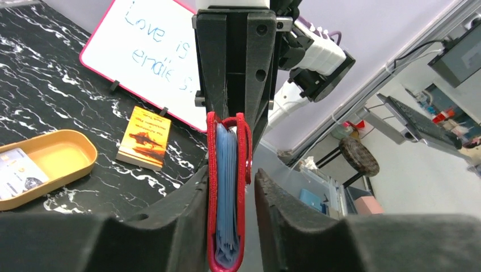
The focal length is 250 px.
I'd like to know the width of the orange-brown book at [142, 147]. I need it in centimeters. 10.5 cm
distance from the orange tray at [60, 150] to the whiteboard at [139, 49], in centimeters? 35.2 cm
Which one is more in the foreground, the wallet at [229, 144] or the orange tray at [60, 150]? the wallet
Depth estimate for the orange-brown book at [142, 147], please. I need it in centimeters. 60.5 cm
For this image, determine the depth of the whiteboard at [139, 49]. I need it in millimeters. 702 mm
